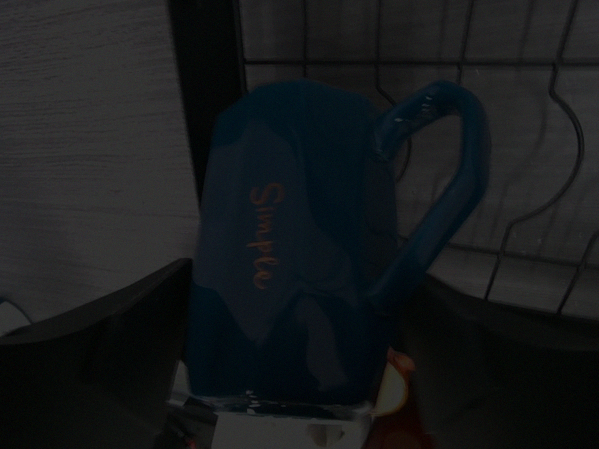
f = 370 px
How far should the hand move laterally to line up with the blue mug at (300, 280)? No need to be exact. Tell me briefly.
For the blue mug at (300, 280): 3 mm to the right.

